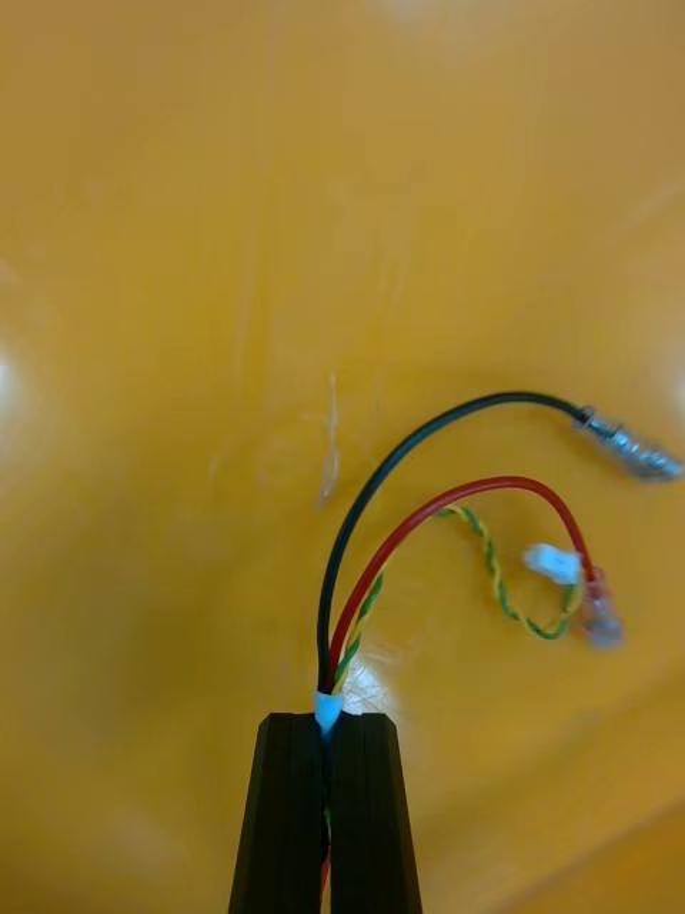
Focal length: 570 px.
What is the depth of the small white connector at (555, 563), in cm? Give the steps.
Real span ~ 1.2 cm
Edges: (528, 549), (579, 575)
Apparent span = sqrt((579 - 528)**2 + (575 - 549)**2) = 57 px
Depth = focal length * real span / apparent span = 570 * 1.2 / 57 = 12.0 cm
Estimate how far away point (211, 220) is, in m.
0.090
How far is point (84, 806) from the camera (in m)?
0.133
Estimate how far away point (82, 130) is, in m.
0.085
